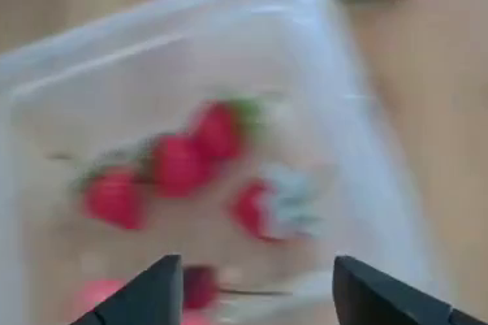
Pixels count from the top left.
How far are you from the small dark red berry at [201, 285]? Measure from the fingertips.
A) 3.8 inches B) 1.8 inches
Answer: A
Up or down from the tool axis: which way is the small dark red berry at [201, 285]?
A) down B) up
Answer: A
